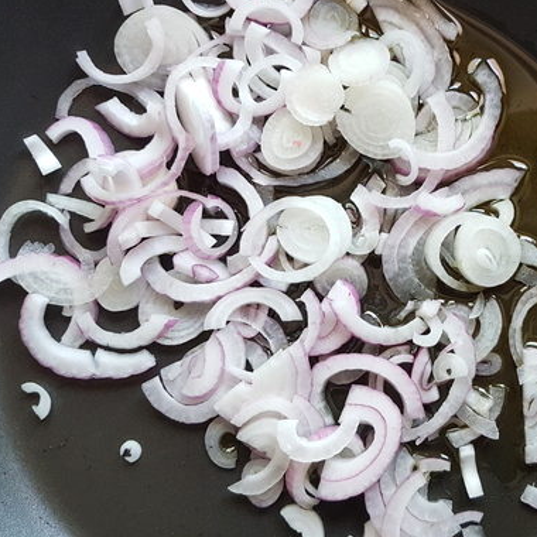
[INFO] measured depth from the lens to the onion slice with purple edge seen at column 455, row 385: 37.1 cm
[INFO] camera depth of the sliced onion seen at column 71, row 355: 37.2 cm
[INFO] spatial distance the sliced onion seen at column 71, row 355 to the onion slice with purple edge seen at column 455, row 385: 10.8 cm
